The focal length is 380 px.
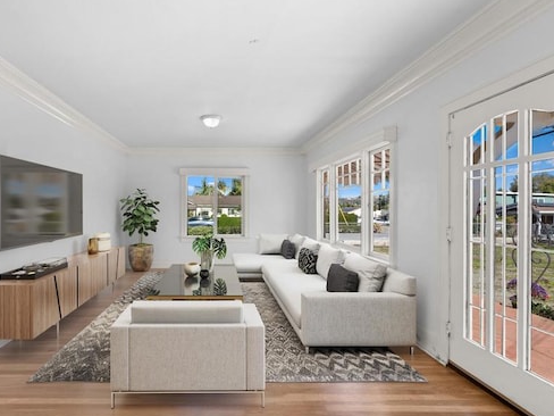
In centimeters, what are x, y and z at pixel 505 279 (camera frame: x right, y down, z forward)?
(147, 46, 257)

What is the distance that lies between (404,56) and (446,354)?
2.45m

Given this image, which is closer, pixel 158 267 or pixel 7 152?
pixel 7 152

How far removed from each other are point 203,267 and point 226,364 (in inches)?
83.7

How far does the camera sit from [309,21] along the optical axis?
2.57 meters

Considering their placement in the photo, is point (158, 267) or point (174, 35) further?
point (158, 267)

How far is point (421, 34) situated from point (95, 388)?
3454 millimetres

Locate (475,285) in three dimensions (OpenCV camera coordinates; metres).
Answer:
(1.42, 0.56, 2.85)

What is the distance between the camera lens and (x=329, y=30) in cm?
271

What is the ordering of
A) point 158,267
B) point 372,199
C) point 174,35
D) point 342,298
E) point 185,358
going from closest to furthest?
1. point 185,358
2. point 174,35
3. point 342,298
4. point 372,199
5. point 158,267

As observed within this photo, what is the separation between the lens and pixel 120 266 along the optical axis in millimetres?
5766

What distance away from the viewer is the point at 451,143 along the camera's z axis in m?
3.09

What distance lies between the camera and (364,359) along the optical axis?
322 centimetres

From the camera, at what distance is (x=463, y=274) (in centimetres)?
295

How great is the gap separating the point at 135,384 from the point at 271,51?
261 centimetres

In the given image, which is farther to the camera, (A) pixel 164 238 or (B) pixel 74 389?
(A) pixel 164 238

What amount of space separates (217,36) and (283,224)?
545 cm

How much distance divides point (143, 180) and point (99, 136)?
1828mm

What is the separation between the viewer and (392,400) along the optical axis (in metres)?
2.58

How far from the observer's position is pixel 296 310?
3.53m

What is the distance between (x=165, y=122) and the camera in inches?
210

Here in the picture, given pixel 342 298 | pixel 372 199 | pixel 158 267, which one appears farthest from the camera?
pixel 158 267

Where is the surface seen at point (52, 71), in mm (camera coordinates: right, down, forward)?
(-2063, -1258, 3314)
